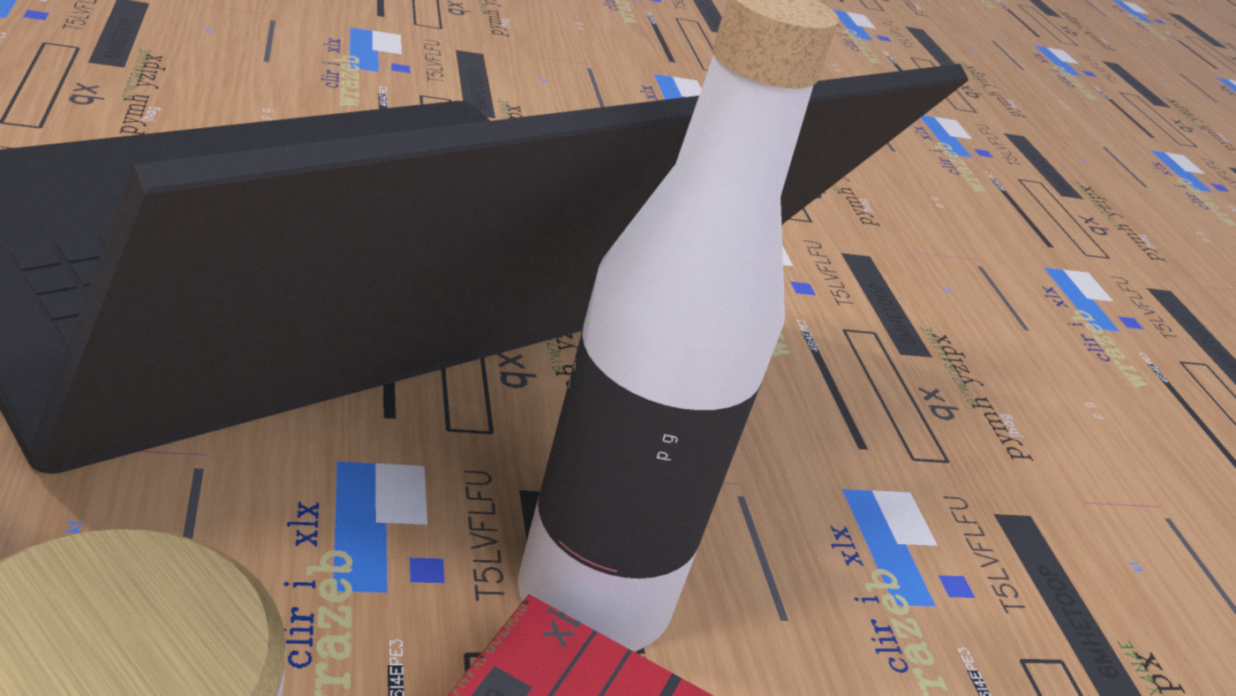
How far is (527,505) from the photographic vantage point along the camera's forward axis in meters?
0.469

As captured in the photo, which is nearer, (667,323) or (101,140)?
(667,323)

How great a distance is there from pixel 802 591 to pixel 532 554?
4.64 inches

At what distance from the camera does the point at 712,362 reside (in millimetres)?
342

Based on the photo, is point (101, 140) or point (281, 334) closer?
point (281, 334)

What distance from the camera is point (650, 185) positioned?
0.413 metres

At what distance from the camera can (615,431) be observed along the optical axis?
362mm

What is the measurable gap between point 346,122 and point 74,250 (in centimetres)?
19.8

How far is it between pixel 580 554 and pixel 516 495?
85mm

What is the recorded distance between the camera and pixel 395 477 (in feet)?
1.523

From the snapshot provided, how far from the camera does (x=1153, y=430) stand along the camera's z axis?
24.62 inches

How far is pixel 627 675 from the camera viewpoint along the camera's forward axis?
1.241 feet

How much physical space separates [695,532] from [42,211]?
34.4cm

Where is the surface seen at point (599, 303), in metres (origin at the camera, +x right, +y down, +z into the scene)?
(-0.006, -0.014, 0.354)

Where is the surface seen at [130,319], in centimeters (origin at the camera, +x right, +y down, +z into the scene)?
(-13.6, -0.8, 32.5)

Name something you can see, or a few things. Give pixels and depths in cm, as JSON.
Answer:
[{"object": "laptop", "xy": [336, 252], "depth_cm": 34.4}]

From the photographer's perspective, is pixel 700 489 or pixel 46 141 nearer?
pixel 700 489

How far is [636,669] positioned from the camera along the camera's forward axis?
1.250 ft
